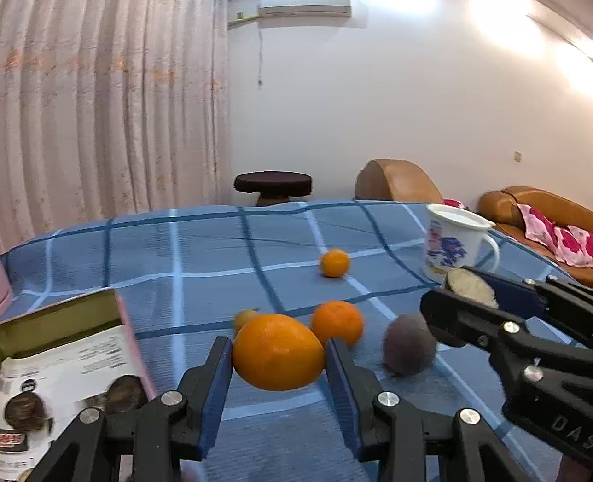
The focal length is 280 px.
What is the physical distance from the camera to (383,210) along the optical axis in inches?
19.56

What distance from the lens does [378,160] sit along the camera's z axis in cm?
158.5

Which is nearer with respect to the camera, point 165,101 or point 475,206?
point 165,101

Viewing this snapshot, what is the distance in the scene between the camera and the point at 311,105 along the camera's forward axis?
7.776 ft

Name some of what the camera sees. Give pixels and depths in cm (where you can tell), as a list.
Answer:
- small fruit (245,318)
- orange (278,352): 10.3 cm
- mug (453,245): 33.4 cm
- box (133,345)
- cloth (283,461): 13.4 cm
- blurred grey fruit (409,344): 19.3 cm

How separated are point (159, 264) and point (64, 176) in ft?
3.29

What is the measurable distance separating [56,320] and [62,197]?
106.7 centimetres

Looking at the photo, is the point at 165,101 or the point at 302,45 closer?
the point at 165,101

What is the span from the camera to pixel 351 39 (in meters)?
2.07

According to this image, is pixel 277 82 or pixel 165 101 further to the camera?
pixel 277 82

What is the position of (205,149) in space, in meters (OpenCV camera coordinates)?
(-0.715, -0.748, 2.107)

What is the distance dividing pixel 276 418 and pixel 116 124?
4.712 ft

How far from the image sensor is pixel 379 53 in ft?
6.83

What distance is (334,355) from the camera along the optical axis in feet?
0.33

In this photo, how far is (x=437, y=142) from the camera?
7.498 ft

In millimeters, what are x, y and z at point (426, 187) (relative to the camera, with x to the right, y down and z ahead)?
(672, -291, 1349)

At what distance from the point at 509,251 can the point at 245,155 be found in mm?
2477

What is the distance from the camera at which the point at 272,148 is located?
8.328ft
